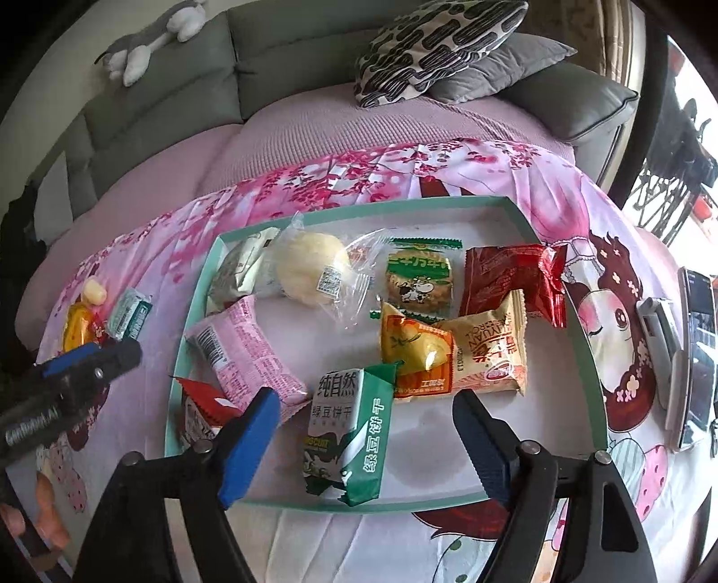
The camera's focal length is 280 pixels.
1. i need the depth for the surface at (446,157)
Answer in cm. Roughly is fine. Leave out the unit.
32
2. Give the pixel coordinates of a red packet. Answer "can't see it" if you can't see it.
(512,276)
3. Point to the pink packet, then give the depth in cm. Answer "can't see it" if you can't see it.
(244,354), 16 cm
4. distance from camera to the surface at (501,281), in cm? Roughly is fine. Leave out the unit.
16
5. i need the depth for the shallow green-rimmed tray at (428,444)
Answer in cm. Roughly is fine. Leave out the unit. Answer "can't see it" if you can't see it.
15
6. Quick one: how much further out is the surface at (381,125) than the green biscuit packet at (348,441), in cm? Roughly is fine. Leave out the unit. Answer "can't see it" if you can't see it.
26
